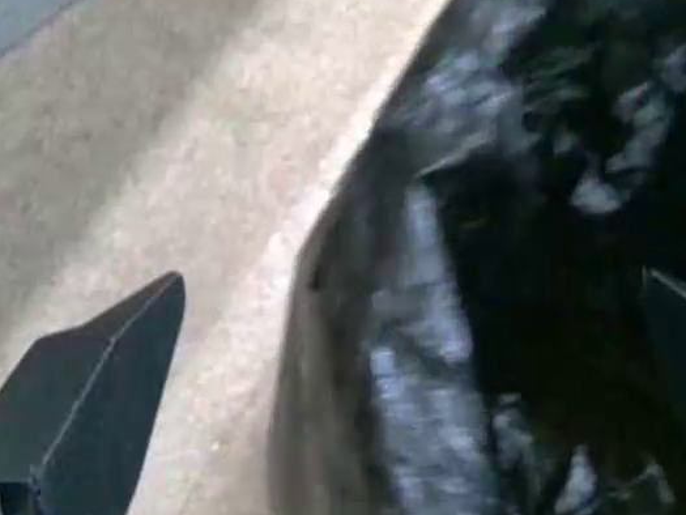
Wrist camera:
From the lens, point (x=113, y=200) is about 43.2 cm away.
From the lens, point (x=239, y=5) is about 51.6 cm away.
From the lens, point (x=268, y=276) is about 43.2 cm away.
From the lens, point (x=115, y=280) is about 41.1 cm away.
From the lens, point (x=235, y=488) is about 37.5 cm away.
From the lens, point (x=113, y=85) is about 46.5 cm away.
